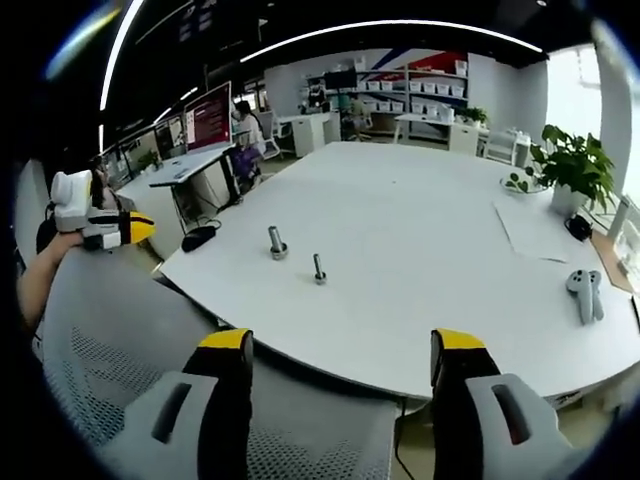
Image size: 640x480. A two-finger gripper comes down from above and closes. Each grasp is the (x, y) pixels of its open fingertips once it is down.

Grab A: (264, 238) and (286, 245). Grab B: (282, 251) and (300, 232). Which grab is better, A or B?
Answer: A

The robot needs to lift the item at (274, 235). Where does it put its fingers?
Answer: [[266, 250], [286, 232]]

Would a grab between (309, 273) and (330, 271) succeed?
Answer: Yes

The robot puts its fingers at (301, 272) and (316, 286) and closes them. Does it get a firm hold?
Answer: No

